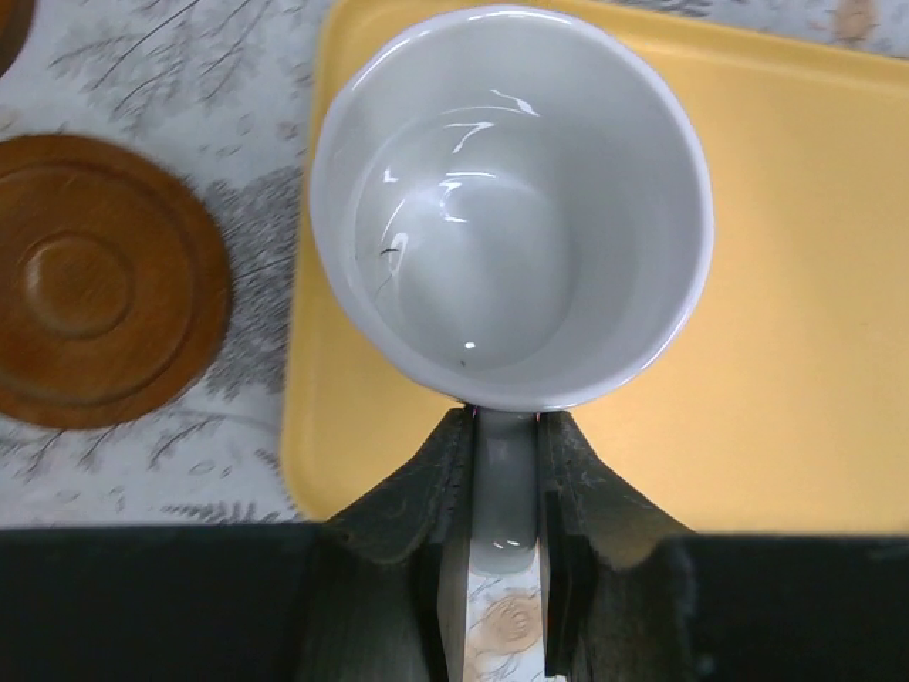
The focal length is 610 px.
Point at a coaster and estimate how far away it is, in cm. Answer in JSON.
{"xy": [74, 276], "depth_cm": 22.7}
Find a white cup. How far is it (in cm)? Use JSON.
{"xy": [509, 198], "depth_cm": 15.5}
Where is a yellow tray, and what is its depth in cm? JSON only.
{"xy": [806, 419], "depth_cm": 27.4}
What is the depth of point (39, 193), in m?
0.221
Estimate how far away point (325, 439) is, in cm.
24.6
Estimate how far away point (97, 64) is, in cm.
22.9
